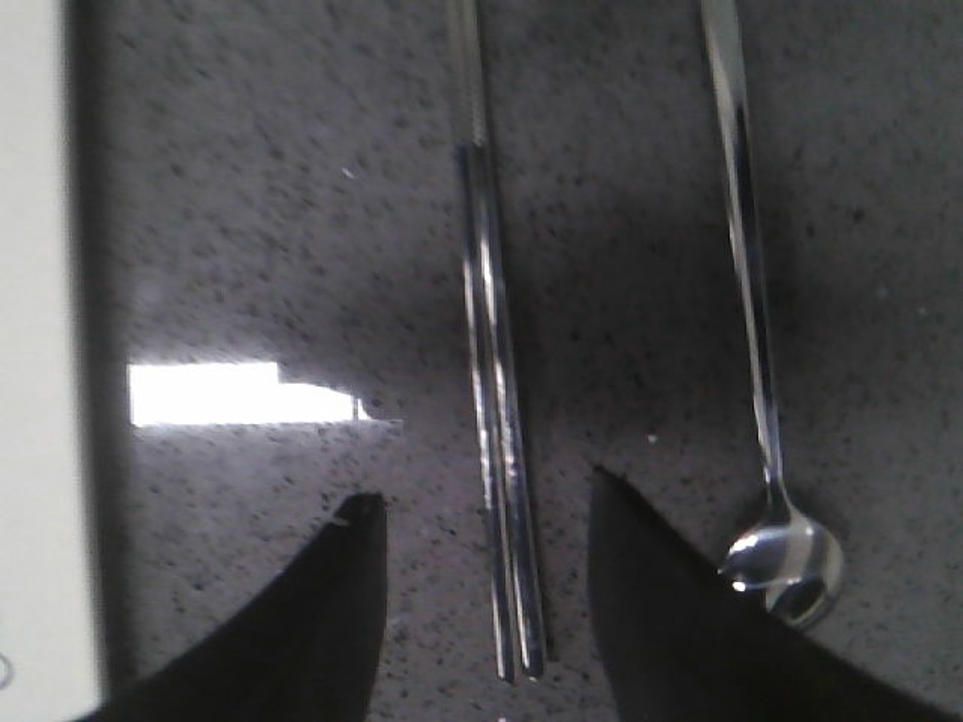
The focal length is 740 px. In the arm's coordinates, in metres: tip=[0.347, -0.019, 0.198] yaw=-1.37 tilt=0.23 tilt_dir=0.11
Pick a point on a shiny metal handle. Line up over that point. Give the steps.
Shiny metal handle: at (744, 224)
Where the gripper would land: (485, 424)
Gap right in the picture ≈ 0.069 m
Gap up in the picture ≈ 0.051 m
Picture right, in the arm's axes = (cos(yaw), sin(yaw)) = (cos(-1.37), sin(-1.37)) = (0.199, -0.980)
Picture up, in the arm's axes = (-sin(yaw), cos(yaw)) = (0.980, 0.199)
Move = gap right * picture right + gap up * picture up = 0.069 * (0.199, -0.980) + 0.051 * (0.980, 0.199) = (0.064, -0.057) m
Goal = tip + move = (0.347, -0.019) + (0.064, -0.057) = (0.411, -0.076) m
Length of the move = sqrt(0.064^2 + (-0.057)^2) = 0.086 m
Lined up before the move (within 0.02 m)? 0.086 >= 0.02, so no
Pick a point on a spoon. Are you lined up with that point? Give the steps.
Spoon: at (784, 563)
Where the gripper would land: (485, 424)
Gap right in the picture ≈ 0.083 m
Gap up in the picture ≈ -0.042 m
Picture right, in the arm's axes = (cos(yaw), sin(yaw)) = (cos(-1.37), sin(-1.37)) = (0.199, -0.980)
Picture up, in the arm's axes = (-sin(yaw), cos(yaw)) = (0.980, 0.199)
Move = gap right * picture right + gap up * picture up = 0.083 * (0.199, -0.980) + (-0.042) * (0.980, 0.199) = (-0.025, -0.090) m
Goal = tip + move = (0.347, -0.019) + (-0.025, -0.090) = (0.322, -0.109) m
Length of the move = sqrt((-0.025)^2 + (-0.090)^2) = 0.093 m
Lined up (within 0.02 m)? 0.093 >= 0.02, so no
